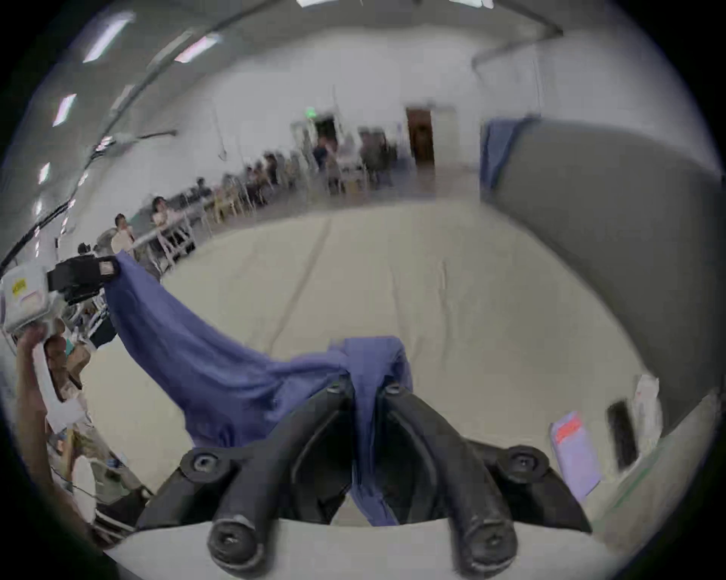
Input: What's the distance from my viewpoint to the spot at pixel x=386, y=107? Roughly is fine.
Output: around 4944 millimetres
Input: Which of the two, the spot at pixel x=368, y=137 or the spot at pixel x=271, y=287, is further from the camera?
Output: the spot at pixel x=368, y=137
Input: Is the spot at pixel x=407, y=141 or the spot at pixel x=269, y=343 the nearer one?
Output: the spot at pixel x=269, y=343
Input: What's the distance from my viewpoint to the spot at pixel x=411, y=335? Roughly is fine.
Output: around 450 millimetres
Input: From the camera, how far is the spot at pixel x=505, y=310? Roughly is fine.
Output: around 455 millimetres
